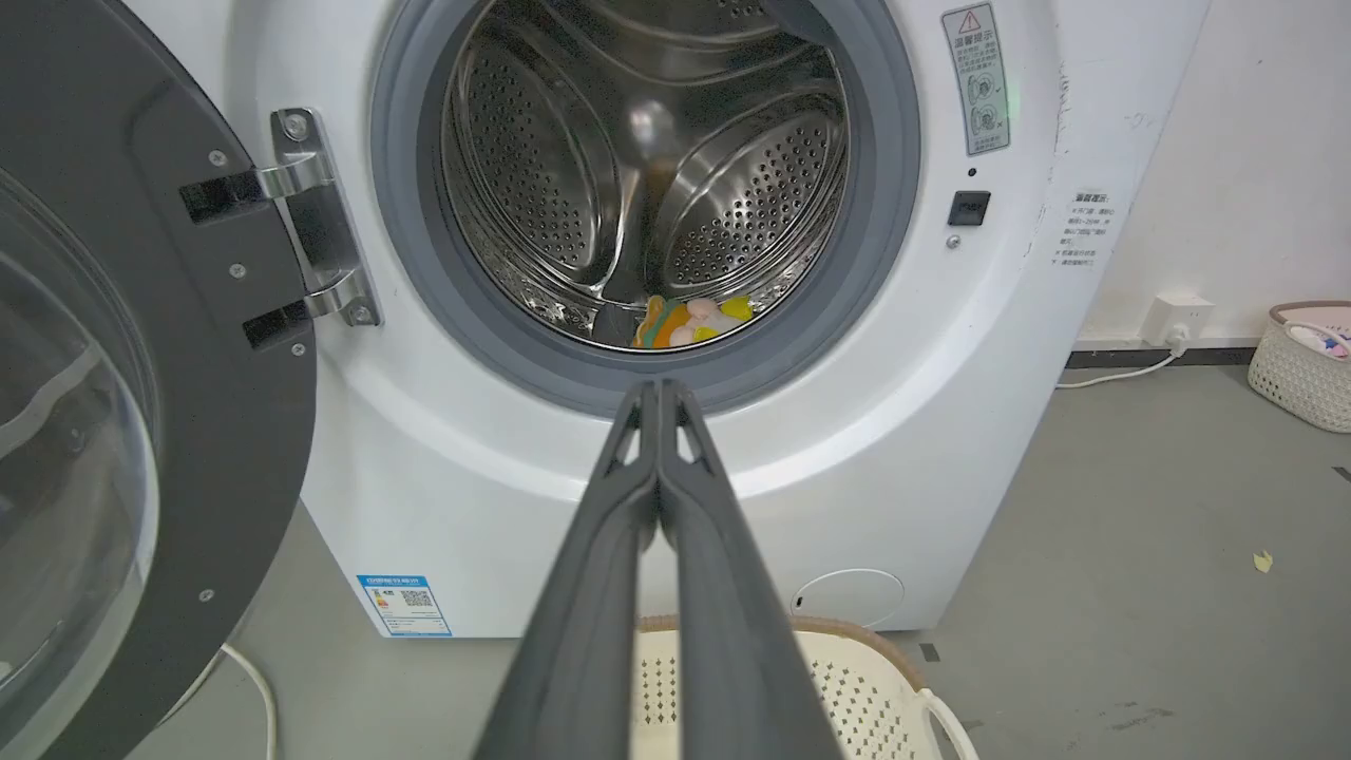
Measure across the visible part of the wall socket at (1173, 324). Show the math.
True span ≈ 10.8 cm
Edge pixels: (1162, 346), (1189, 294)
Span in the image = sqrt((1189 - 1162)^2 + (346 - 294)^2) = 59 px
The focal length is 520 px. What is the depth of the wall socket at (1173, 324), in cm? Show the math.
Depth = focal length * true span / span in the image = 520 * 10.8 / 59 = 95.2 cm
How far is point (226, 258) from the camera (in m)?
0.268
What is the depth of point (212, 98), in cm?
27.4
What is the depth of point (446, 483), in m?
0.433
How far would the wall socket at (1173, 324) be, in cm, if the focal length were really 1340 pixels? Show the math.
Depth = focal length * true span / span in the image = 1340 * 10.8 / 59 = 245.3 cm
